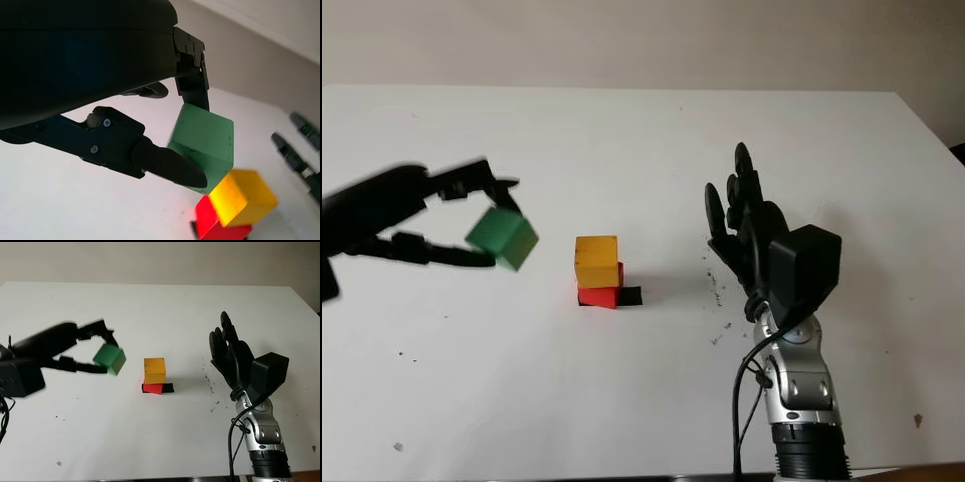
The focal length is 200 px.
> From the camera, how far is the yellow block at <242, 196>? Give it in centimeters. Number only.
19.2
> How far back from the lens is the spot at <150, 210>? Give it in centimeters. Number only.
24.6
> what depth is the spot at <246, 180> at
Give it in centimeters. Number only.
21.1
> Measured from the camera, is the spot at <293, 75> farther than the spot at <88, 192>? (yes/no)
Yes
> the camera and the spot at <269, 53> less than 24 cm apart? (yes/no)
No
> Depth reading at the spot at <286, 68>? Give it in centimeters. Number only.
63.2
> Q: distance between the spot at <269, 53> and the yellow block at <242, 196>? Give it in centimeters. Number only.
54.1
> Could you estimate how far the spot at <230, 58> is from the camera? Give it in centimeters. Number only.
57.9
